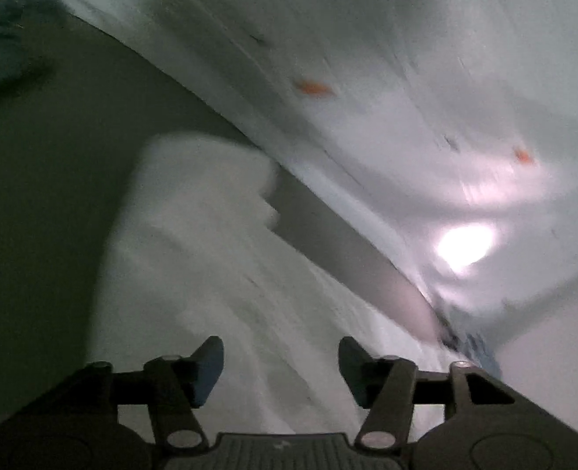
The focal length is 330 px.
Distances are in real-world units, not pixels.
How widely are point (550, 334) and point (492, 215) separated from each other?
50.1 cm

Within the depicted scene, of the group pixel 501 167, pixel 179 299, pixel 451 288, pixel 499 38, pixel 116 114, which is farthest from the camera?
pixel 451 288

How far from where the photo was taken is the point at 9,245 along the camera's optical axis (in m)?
0.174

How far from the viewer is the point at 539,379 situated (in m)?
0.697

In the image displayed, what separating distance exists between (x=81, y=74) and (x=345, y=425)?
55.3 centimetres

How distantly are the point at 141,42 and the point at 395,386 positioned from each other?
1.929 ft

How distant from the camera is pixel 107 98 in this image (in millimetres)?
340

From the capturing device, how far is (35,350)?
6.10 inches

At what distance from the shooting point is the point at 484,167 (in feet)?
1.903

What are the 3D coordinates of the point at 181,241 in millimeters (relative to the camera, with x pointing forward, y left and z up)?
(308, 106, -5)

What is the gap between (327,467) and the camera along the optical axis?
0.048 meters

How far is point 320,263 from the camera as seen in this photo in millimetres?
495

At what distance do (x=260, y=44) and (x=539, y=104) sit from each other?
21.89 inches

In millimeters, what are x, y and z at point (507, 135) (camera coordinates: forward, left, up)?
(530, -443, 214)

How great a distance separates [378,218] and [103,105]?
0.551 metres

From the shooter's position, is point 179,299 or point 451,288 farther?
point 451,288

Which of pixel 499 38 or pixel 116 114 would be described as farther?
pixel 499 38

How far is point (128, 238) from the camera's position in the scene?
0.861 feet

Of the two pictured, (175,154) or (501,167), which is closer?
(175,154)

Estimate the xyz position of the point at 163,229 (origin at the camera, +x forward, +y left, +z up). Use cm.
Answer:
(29.9, 12.2, 0.7)

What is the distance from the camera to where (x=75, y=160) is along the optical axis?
0.261 m

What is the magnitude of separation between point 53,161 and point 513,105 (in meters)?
0.728

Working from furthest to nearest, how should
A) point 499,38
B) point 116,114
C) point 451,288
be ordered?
point 451,288 > point 499,38 > point 116,114
